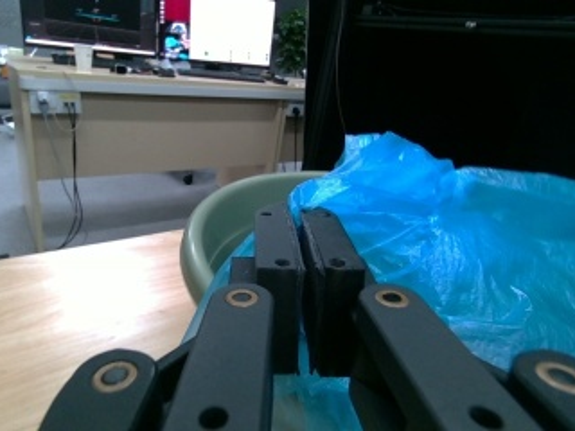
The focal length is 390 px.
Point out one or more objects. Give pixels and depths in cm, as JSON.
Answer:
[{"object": "bin", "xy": [229, 223], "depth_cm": 22.6}]

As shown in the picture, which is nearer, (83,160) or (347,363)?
(347,363)

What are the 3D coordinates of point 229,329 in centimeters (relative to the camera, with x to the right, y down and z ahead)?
(-0.9, 1.8, 6.1)

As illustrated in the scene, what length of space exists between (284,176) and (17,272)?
1.207 ft

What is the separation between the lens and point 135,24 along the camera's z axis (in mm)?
1840

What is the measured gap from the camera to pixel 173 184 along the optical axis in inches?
99.88

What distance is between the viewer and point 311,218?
110 millimetres

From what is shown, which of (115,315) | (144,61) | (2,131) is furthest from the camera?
(2,131)

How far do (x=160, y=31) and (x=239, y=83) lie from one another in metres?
0.548

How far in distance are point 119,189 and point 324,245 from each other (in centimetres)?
245.6

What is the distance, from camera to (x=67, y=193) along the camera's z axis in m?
2.134

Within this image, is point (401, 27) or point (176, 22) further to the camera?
point (176, 22)

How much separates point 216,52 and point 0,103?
6.753 feet

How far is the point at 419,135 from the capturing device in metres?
1.459

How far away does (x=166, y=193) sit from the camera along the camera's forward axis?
2375 millimetres

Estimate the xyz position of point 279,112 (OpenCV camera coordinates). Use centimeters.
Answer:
(-4.5, -53.7, 203.2)

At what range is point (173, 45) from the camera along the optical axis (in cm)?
197.2

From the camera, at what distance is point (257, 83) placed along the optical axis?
1.861 metres
